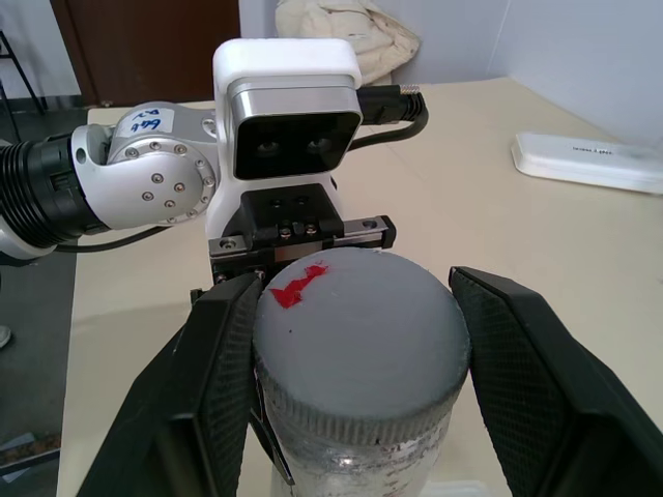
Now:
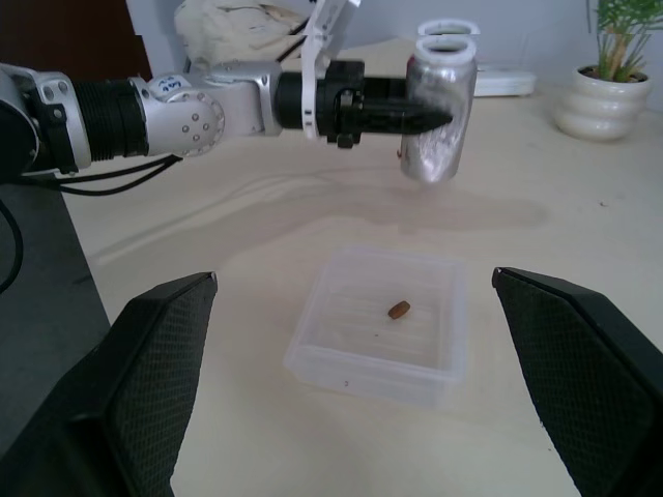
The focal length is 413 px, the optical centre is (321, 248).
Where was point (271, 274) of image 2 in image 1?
hidden
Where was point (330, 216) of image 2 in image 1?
hidden
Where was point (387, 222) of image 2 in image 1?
hidden
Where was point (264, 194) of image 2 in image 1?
hidden
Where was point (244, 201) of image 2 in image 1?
hidden
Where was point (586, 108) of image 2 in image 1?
out of view
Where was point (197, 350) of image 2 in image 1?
on the gripper
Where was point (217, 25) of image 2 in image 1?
[315, 25]
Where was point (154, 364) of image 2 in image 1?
on the gripper
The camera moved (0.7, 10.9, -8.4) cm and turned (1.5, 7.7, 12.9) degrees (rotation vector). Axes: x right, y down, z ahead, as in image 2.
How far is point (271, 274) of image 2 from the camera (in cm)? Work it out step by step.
In image 1: hidden, so can't triangulate
Depth ≈ 34.7 cm
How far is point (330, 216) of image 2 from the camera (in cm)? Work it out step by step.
In image 1: hidden, so can't triangulate
Depth ≈ 41.5 cm
